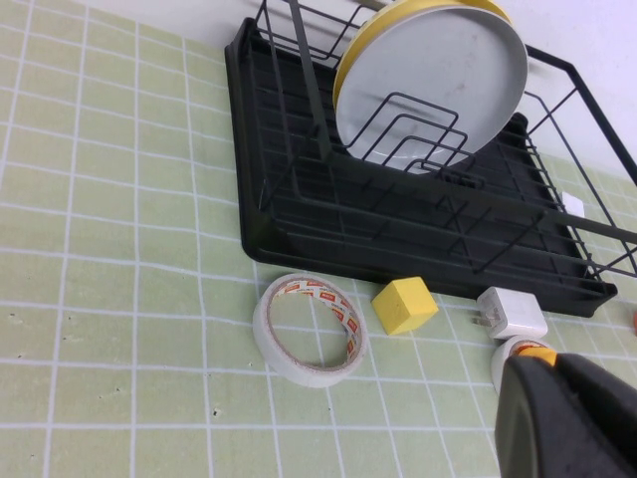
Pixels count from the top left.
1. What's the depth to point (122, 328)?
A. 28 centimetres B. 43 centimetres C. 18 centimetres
B.
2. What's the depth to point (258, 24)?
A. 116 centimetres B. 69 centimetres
B.
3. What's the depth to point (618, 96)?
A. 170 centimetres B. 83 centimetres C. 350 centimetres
B.
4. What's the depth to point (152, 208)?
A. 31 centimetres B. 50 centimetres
B.
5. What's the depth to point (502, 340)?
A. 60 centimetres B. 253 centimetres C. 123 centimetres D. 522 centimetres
A.
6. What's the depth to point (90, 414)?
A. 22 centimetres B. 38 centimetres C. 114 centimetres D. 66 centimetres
B.
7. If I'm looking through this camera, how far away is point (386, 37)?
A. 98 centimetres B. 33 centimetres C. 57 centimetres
C.
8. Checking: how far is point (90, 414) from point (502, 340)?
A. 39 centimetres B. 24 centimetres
A.
